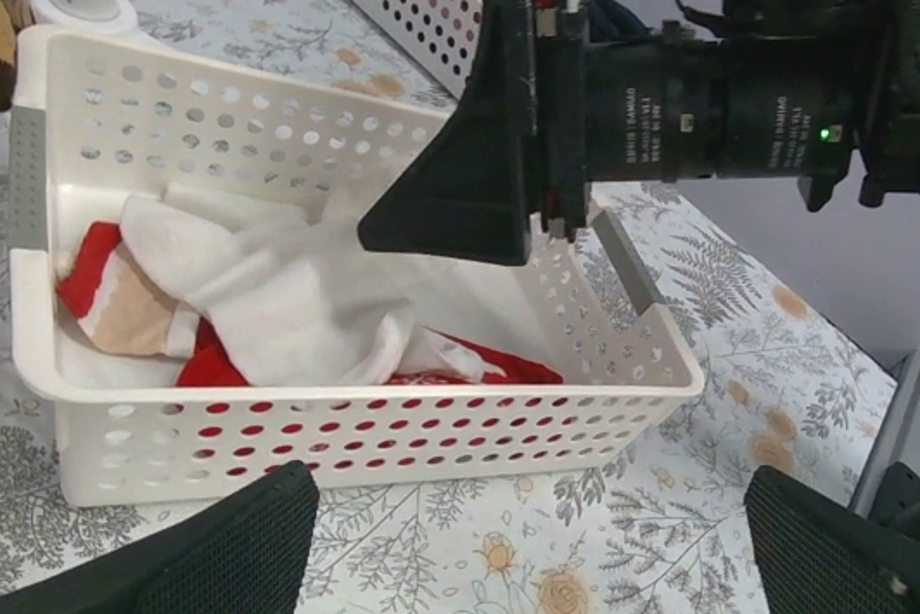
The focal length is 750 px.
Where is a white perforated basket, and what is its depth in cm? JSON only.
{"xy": [140, 118], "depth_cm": 36.6}
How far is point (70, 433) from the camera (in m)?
0.24
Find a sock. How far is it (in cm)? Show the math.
Location: (135, 322)
Endpoints: (78, 257), (168, 355)
Apparent span = sqrt((168 - 78)^2 + (355 - 257)^2) = 133 px
True span ≈ 6.1 cm
Depth = focal length * true span / apparent span = 750 * 6.1 / 133 = 34.4 cm
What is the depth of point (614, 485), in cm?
43.1
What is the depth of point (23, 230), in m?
0.25
